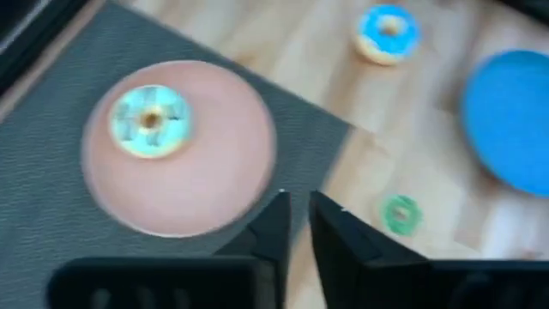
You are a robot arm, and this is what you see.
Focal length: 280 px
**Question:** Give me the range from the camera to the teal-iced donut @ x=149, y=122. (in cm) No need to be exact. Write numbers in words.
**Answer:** Twenty-nine centimetres

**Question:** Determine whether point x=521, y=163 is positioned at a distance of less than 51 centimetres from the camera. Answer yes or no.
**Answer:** Yes

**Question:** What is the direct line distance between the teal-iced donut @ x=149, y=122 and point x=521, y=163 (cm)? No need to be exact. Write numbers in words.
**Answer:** Forty-six centimetres

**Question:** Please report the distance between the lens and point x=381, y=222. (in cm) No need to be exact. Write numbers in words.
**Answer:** Thirty-three centimetres

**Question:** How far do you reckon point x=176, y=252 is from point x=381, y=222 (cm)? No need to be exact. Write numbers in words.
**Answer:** Twenty-three centimetres

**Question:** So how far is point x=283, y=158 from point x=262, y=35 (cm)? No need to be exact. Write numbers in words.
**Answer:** Seventeen centimetres

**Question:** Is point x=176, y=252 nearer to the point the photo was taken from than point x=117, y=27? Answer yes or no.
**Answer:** Yes

